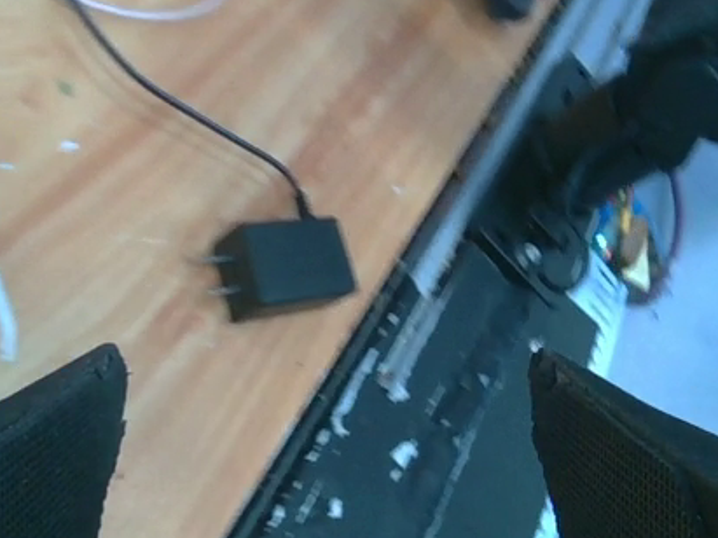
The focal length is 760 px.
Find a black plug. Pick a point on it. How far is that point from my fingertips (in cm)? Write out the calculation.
Where the fingertips would meet: pixel (322, 358), depth ≈ 14.9 cm
Black plug: pixel (283, 264), depth ≈ 29.4 cm
Forward = object depth - fingertip depth = 29.4 - 14.9 = 14.5 cm
Right of the fingertips ≈ -1.6 cm
Down from the fingertips ≈ -1.8 cm
Total distance = √(forward² + right² + down²) = √(14.5² + (-1.6)² + (-1.8)²) = 14.7 cm
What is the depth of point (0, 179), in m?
0.269
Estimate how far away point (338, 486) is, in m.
0.302
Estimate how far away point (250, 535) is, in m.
0.275
